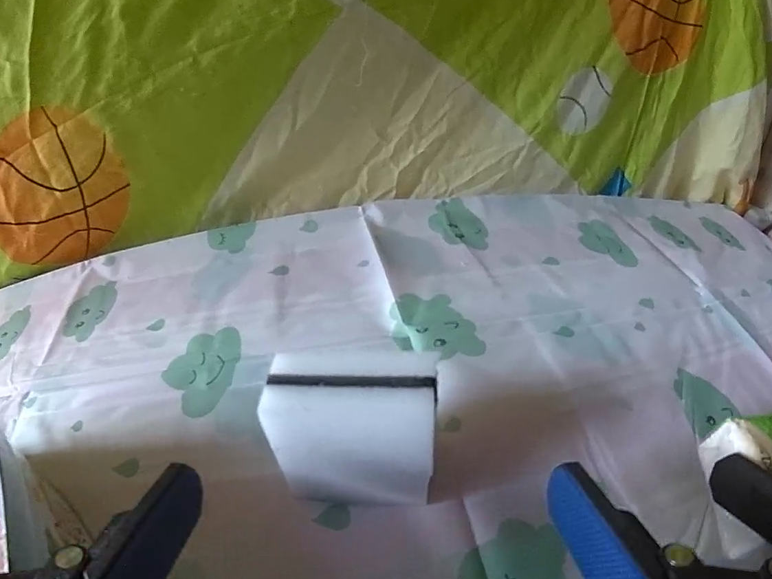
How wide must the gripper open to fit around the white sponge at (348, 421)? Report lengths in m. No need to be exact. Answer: 0.05 meters
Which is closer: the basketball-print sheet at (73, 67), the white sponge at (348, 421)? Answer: the white sponge
